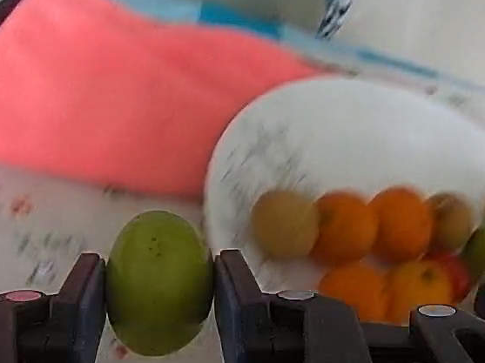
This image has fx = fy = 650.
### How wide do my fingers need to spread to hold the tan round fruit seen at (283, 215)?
1.1 inches.

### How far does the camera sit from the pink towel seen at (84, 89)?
11.7 inches.

